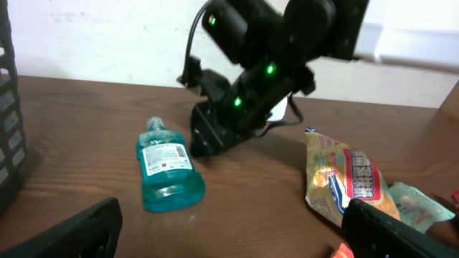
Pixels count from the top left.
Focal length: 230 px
**If I wanted my jaws lined up with the snack bag at <328, 192>, how far would I slide sideways?**
Right: 12.2 centimetres.

**Does reaching the bottle mean moving the hand left or right?**
Left.

**What is the forward (approach-axis) distance from the jaw tips to the snack bag at <328, 192>?**
Approximately 15.5 centimetres.

**Along the gripper's pointing direction, would the bottle lie beyond a 7.1 centimetres advance? Return a boolean.**
True

